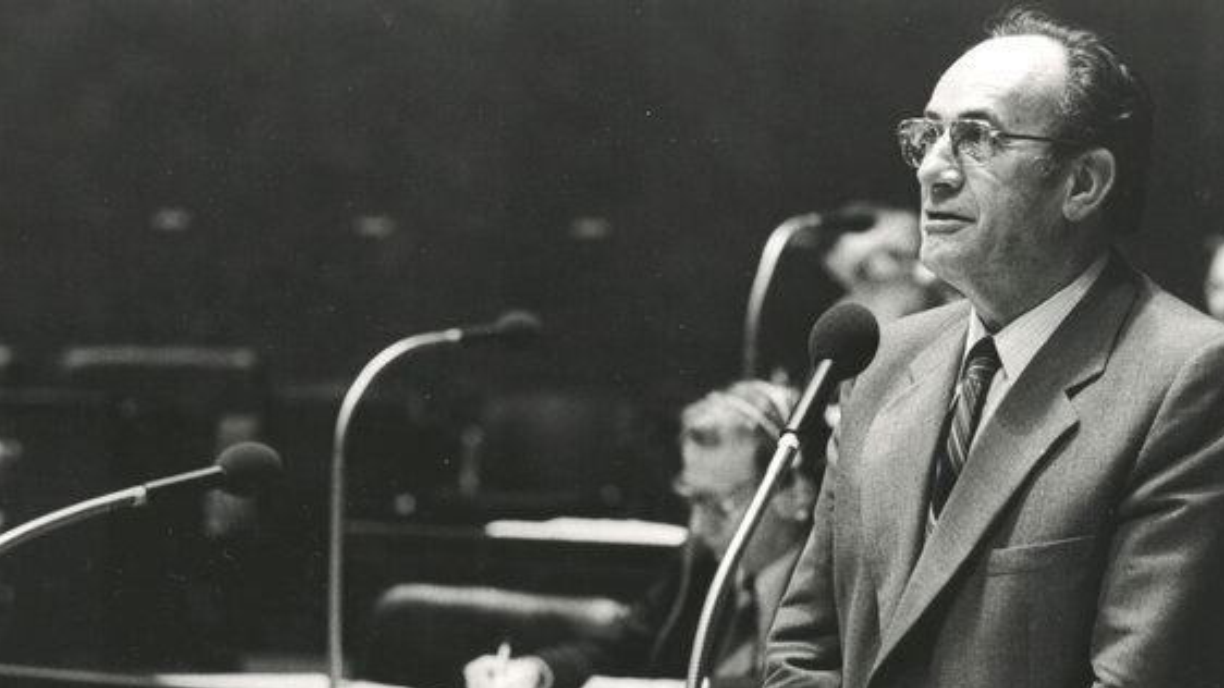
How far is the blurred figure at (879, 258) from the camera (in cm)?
1136.7
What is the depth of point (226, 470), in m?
5.613
